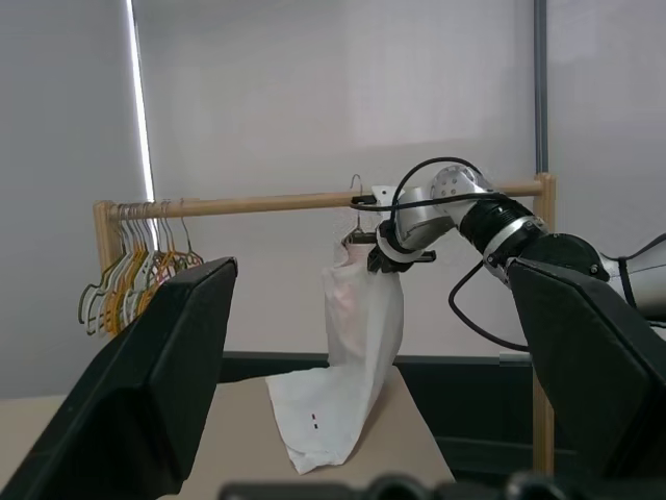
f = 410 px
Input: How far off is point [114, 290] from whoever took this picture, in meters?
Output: 0.648 m.
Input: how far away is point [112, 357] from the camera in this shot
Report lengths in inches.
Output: 2.5 in.
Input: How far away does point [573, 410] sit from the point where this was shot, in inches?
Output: 3.0 in.
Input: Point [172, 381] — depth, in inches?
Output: 2.6 in.
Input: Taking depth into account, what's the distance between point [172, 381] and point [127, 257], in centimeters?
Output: 73.4 cm.
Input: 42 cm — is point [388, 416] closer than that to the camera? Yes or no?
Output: No.
